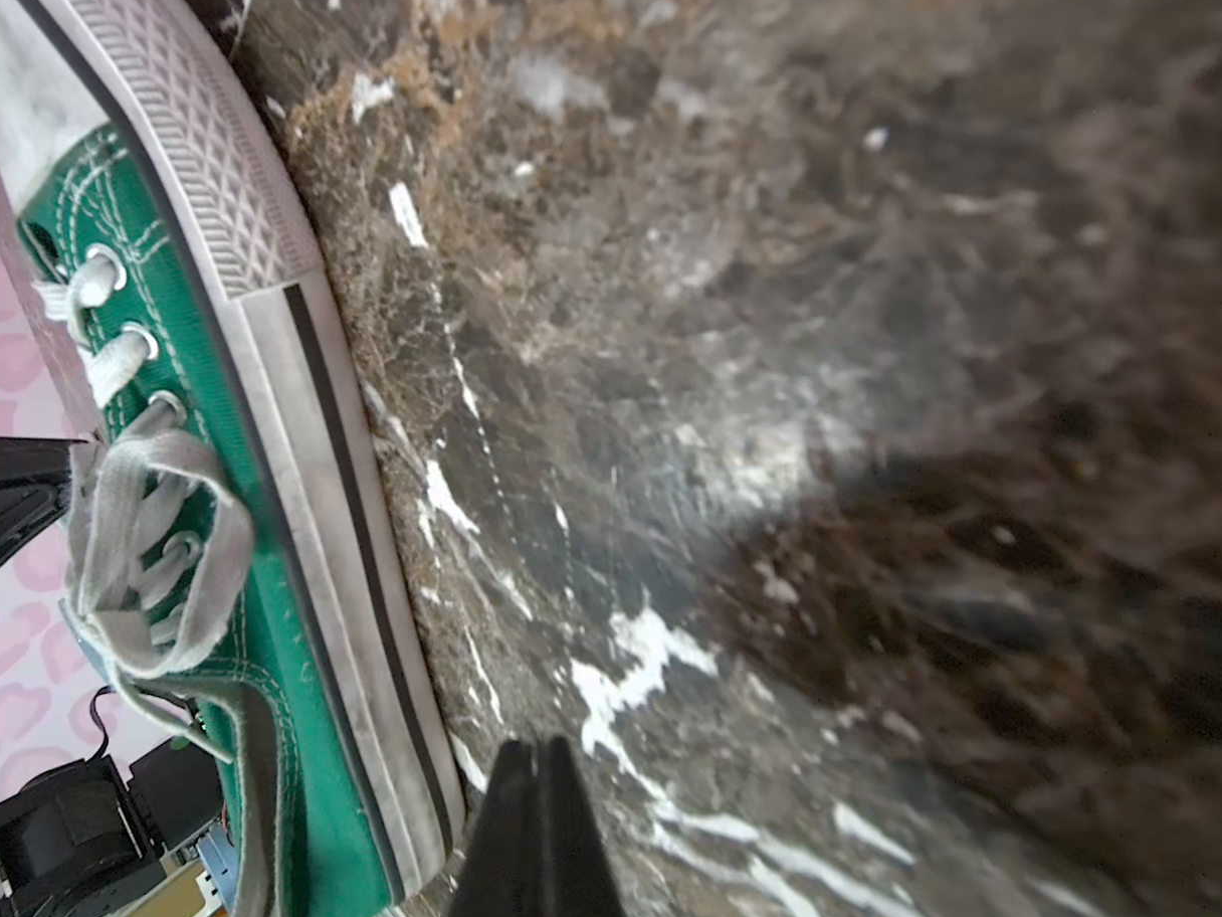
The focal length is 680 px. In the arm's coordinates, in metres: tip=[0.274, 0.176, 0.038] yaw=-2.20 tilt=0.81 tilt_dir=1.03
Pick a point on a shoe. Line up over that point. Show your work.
Shoe: pixel (225, 462)
Going straight down, the gripper lands at: (652, 652)
Error right in the image: about -0.096 m
Error up in the image: about 0.001 m
Image right, in the arm's axes = (cos(yaw), sin(yaw)) = (cos(-2.20), sin(-2.20)) = (-0.589, -0.808)
Image up, in the arm's axes = (-sin(yaw), cos(yaw)) = (0.808, -0.589)
Move = error right * image right + error up * image up = -0.096 * (-0.589, -0.808) + 0.001 * (0.808, -0.589) = (0.057, 0.077) m
Goal = tip + move = (0.274, 0.176) + (0.057, 0.077) = (0.331, 0.253) m
Length of the move = sqrt(0.057^2 + 0.077^2) = 0.096 m
Lined up already (within 0.02 m)? 0.096 >= 0.02, so no
